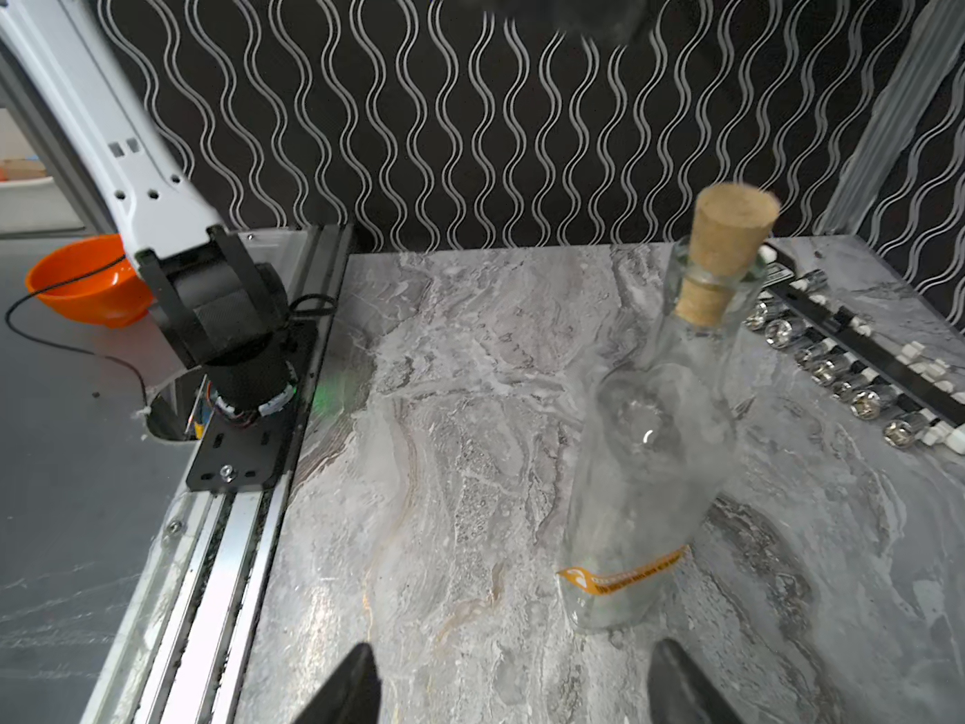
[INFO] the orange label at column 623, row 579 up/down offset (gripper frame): 101 mm down
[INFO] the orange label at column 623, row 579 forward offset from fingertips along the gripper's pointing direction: 123 mm
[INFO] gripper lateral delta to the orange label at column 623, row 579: 56 mm right
